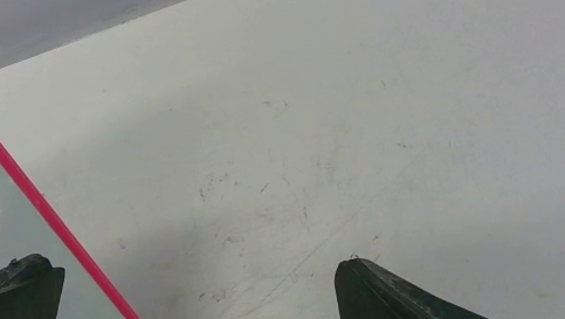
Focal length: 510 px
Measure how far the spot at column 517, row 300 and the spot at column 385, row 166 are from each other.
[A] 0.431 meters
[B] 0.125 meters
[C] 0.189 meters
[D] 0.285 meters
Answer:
B
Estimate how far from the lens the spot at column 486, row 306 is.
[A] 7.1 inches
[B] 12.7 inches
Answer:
B
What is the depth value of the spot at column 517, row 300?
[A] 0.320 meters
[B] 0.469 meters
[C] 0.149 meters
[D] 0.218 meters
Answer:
A
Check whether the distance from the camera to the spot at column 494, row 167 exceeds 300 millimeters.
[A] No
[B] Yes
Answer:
B
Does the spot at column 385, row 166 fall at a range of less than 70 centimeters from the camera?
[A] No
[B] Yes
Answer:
B
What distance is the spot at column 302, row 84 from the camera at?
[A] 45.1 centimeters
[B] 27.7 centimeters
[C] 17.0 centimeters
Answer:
A
